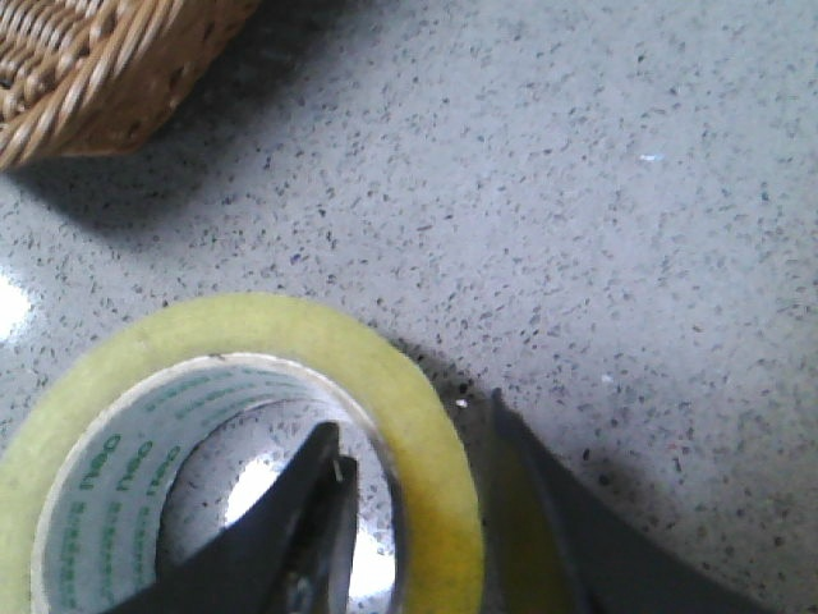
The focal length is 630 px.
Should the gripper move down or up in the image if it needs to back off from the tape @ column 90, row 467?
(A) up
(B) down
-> (A)
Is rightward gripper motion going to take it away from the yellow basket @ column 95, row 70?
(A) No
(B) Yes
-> (B)
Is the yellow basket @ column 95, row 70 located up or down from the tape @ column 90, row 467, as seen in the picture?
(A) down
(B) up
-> (B)
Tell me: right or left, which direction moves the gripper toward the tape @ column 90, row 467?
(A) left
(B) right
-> (A)
